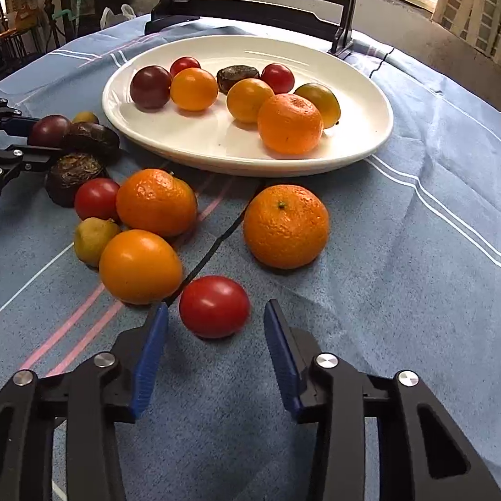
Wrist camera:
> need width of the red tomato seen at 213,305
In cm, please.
3.0 cm
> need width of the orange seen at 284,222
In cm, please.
4.2 cm
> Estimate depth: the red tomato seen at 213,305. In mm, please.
113 mm
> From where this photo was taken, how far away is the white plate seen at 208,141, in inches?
7.9 in
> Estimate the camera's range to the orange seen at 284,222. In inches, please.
5.0 in
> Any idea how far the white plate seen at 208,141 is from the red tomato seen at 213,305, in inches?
5.1 in
